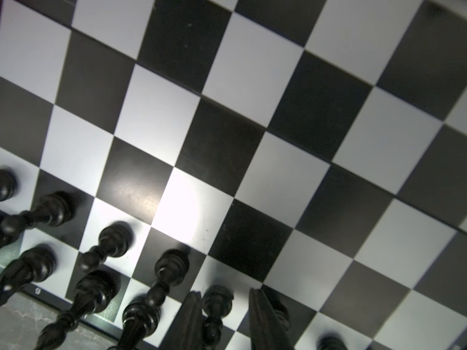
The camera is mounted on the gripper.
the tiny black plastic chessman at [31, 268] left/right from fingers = 0.10 m left
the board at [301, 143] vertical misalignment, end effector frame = 0.06 m up
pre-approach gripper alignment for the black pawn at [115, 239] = 0.05 m left; 0.02 m up
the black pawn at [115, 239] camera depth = 0.10 m
